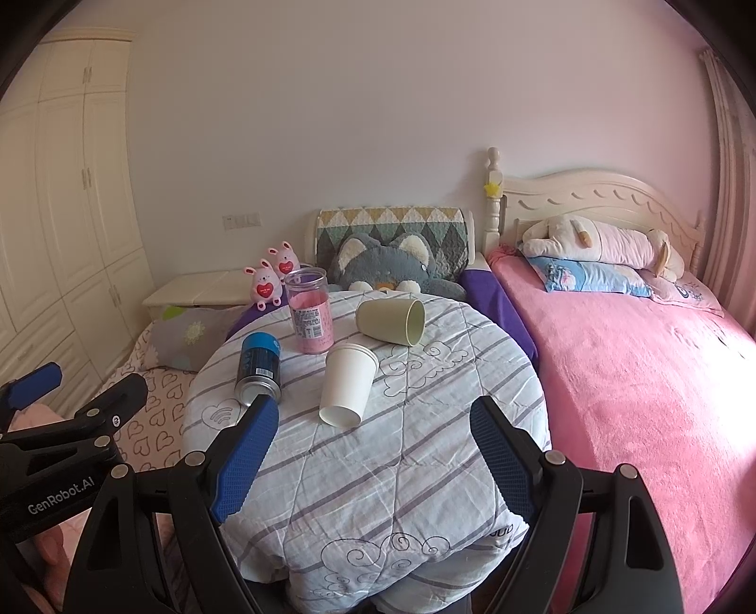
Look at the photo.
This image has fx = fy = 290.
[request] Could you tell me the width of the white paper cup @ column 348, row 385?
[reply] 61mm.
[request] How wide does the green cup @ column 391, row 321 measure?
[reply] 77mm.
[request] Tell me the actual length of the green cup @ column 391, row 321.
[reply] 125mm.
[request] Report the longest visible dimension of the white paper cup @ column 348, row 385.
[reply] 112mm.
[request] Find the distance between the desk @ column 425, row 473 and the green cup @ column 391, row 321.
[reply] 250mm.
